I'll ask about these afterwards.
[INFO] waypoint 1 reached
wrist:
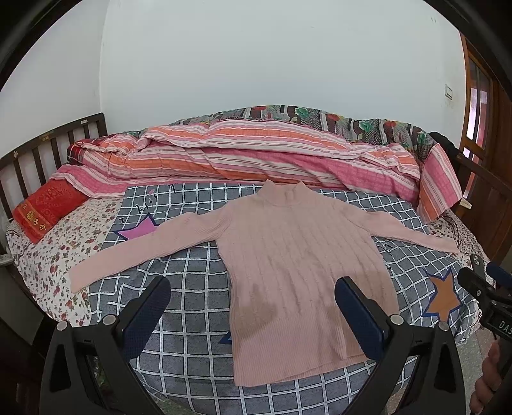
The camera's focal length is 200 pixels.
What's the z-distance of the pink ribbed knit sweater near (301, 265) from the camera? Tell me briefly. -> Around 36.2 cm.
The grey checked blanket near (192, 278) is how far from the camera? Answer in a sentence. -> It's roughly 33.9 cm from the lens.
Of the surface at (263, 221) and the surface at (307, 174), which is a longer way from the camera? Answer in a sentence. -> The surface at (307, 174) sits farther back.
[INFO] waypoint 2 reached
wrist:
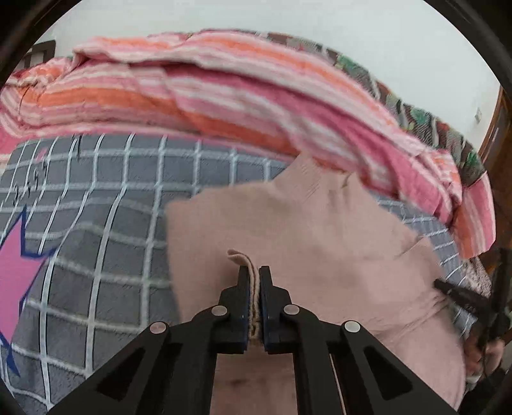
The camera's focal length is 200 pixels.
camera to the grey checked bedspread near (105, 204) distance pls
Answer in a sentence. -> It's about 15.2 cm away.
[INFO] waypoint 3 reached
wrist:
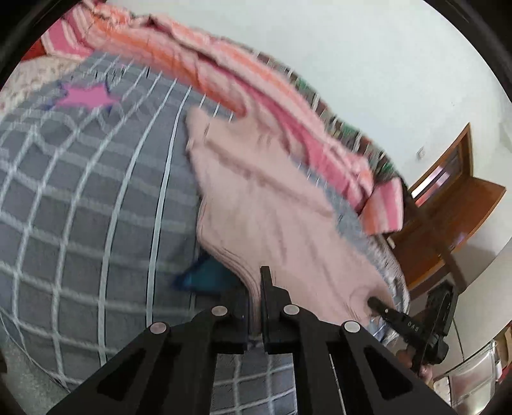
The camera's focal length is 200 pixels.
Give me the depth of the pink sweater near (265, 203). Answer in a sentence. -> The depth is 28.7 cm.
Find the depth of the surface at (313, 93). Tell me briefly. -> Roughly 64.4 cm from the viewpoint.
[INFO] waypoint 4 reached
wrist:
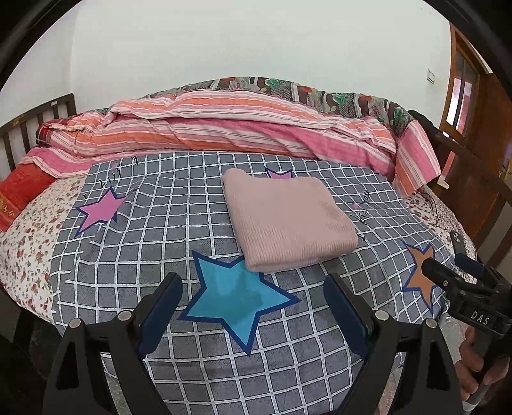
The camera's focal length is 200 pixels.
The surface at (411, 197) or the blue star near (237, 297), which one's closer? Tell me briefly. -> Closer: the blue star near (237, 297)
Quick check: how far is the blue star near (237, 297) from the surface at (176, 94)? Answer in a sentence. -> It's about 70.6 cm.
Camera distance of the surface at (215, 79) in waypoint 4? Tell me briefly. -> Approximately 62.7 cm.
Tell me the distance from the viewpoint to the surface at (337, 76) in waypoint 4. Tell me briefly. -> Roughly 61.6 cm from the viewpoint.
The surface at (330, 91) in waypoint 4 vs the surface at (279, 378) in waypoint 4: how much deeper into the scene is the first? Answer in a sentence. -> The gap is 45.3 cm.
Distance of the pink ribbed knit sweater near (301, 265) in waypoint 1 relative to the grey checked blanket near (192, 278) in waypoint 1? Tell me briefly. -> ~20.6 cm
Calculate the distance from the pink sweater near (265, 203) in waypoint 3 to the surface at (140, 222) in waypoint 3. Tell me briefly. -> Best guess: 18.0 cm.
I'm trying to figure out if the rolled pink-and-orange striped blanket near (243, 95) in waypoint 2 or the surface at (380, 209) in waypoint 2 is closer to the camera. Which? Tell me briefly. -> Closer: the rolled pink-and-orange striped blanket near (243, 95) in waypoint 2
